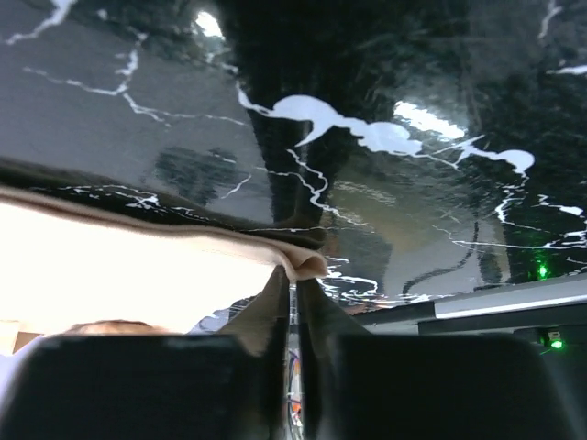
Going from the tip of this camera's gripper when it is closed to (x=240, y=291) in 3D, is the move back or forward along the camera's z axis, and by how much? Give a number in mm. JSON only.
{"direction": "forward", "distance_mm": 41}

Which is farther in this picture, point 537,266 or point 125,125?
point 537,266

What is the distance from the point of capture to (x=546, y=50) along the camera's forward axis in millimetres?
46

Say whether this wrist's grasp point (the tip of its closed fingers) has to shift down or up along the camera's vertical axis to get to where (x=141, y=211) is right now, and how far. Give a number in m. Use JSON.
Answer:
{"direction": "up", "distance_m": 0.023}

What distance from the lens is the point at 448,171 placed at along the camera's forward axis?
74 millimetres

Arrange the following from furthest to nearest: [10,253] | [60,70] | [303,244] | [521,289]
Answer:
[521,289] → [10,253] → [303,244] → [60,70]

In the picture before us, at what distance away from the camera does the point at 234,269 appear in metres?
0.147

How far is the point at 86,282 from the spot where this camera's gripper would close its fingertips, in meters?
0.124

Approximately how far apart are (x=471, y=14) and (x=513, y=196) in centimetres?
5.3

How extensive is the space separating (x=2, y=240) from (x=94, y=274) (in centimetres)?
5.3

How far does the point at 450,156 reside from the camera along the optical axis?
2.71 inches

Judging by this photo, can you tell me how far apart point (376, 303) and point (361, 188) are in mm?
154

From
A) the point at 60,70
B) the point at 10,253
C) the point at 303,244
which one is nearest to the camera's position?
the point at 60,70

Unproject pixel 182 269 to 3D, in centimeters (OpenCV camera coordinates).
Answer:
(-4.9, 2.0, 15.4)

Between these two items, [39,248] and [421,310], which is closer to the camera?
[39,248]

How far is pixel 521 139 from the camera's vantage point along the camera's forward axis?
0.205ft

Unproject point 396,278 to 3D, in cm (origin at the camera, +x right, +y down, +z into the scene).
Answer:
(4.4, 2.4, 15.9)

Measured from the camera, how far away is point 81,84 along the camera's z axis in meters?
0.056

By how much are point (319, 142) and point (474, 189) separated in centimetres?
3.9

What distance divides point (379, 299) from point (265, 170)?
15.2cm

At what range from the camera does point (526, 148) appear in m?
0.065

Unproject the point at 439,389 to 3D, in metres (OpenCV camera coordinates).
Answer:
(0.012, 0.014, 0.031)

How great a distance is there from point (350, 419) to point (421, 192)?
6.4cm

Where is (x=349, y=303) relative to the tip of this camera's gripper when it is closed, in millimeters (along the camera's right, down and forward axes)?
(35, 31, 78)

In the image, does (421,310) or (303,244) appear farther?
(421,310)

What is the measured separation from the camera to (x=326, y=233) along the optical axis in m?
0.111

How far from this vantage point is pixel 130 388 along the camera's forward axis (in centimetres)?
3.1
